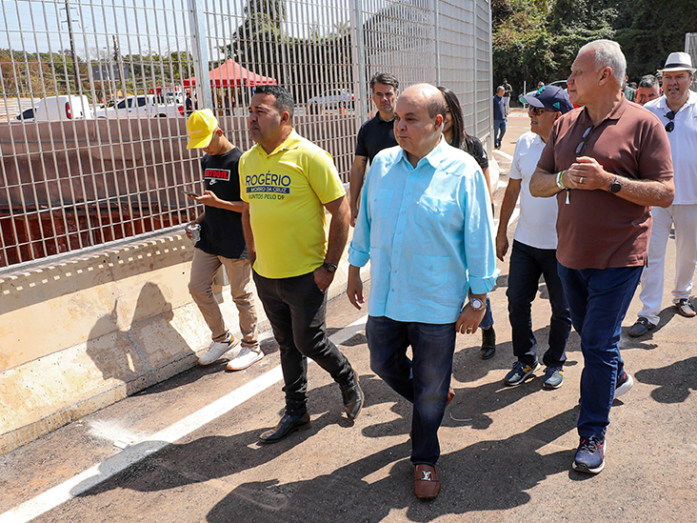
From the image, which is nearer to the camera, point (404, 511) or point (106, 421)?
point (404, 511)

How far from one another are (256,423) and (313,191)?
4.79 feet

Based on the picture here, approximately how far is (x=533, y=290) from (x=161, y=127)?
2.87 m

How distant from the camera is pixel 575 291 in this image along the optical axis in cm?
391

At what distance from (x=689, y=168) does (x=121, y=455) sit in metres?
4.62

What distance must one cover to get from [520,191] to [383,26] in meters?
4.18

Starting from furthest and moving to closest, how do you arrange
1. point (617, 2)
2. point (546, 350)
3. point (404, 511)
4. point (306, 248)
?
1. point (617, 2)
2. point (546, 350)
3. point (306, 248)
4. point (404, 511)

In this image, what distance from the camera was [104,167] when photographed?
4884 mm

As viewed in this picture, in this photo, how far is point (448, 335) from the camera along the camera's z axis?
11.1 ft

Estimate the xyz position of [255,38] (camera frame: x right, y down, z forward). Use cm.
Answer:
(-76, -185, 602)

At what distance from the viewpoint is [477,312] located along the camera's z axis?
131 inches

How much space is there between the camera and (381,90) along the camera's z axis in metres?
5.59

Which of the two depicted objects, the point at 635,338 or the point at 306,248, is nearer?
the point at 306,248

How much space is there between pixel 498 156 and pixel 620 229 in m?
15.5

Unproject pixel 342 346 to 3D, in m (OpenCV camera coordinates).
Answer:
(-0.04, 0.67, 5.64)

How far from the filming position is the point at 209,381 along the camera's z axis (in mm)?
5044

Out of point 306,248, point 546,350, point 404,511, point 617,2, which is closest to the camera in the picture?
point 404,511

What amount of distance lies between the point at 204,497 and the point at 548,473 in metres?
1.74

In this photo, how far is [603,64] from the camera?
11.3ft

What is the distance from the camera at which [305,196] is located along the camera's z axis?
13.1ft

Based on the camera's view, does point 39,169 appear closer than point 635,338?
Yes

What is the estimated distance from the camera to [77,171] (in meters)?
4.82

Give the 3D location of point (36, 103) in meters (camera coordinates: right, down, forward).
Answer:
(-1.88, -0.96, 4.48)
